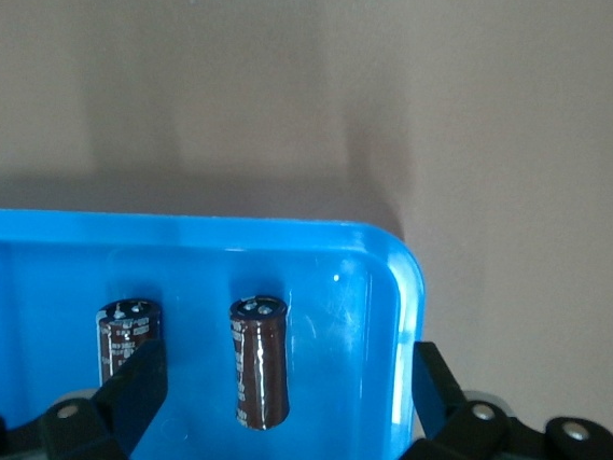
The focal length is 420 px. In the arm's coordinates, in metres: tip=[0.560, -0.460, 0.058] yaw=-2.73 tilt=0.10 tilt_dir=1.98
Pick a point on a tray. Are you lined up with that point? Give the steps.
Tray: pixel (43, 268)
Spot straight below the gripper: (297, 296)
Gap right in the picture ≈ -0.138 m
Gap up in the picture ≈ 0.019 m
Picture right, in the arm's axes = (cos(yaw), sin(yaw)) = (cos(-2.73), sin(-2.73)) = (-0.916, -0.400)
Picture up, in the arm's axes = (-sin(yaw), cos(yaw)) = (0.400, -0.916)
Move = gap right × picture right + gap up × picture up = -0.138 × (-0.916, -0.400) + 0.019 × (0.400, -0.916) = (0.134, 0.038) m
New position = tip + move = (0.560, -0.460) + (0.134, 0.038) = (0.694, -0.422) m
Length of the move = √(0.134² + 0.038²) = 0.139 m
Lined up (within 0.02 m)? 0.139 ≥ 0.02, so no
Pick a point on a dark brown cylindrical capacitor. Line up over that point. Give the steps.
Dark brown cylindrical capacitor: pixel (259, 317)
Spot straight below the gripper: (297, 296)
Gap right in the picture ≈ -0.017 m
Gap up in the picture ≈ 0.001 m
Picture right, in the arm's axes = (cos(yaw), sin(yaw)) = (cos(-2.73), sin(-2.73)) = (-0.916, -0.400)
Picture up, in the arm's axes = (-sin(yaw), cos(yaw)) = (0.400, -0.916)
Move = gap right × picture right + gap up × picture up = -0.017 × (-0.916, -0.400) + 0.001 × (0.400, -0.916) = (0.016, 0.006) m
New position = tip + move = (0.560, -0.460) + (0.016, 0.006) = (0.576, -0.454) m
Length of the move = √(0.016² + 0.006²) = 0.017 m
Already lined up (within 0.02 m)? 0.017 < 0.02, so yes
